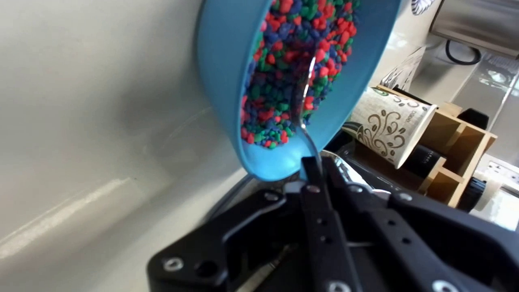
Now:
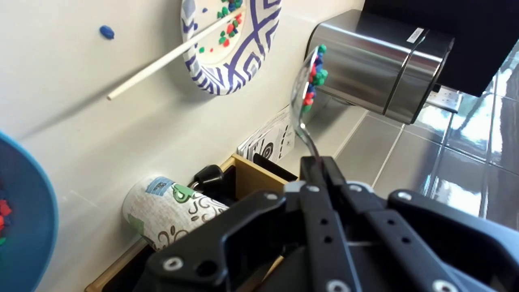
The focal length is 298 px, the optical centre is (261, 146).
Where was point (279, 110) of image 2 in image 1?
[408, 55]
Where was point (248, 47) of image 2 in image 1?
out of view
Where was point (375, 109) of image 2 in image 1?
[509, 52]
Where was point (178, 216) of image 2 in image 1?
[387, 104]
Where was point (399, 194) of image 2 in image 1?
on the gripper
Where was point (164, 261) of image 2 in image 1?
on the gripper
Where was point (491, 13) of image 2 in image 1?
out of view
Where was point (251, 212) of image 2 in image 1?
on the gripper
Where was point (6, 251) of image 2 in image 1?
[337, 85]
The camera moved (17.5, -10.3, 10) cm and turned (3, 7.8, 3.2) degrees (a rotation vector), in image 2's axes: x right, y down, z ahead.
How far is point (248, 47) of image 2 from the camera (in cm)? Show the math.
In image 1: out of view, so can't triangulate
Depth by eye ≈ 33.8 cm
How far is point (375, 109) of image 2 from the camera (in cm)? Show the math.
In image 1: (509, 52)
Lens distortion: small
Corrected for the turn = (509, 52) rotated by (-3, -7.8, -3.2) degrees = (440, 66)
Shift in x = 440 − 375 = 65 px
Pixels from centre = 440 − 261 = 179 px
Depth = (focal length × move right − pixels from centre × move ahead) / shift = (298 × 17.5 − 179 × 10) / 65 = (5215 − 1790) / 65 = 3425 / 65 = 52.7 cm
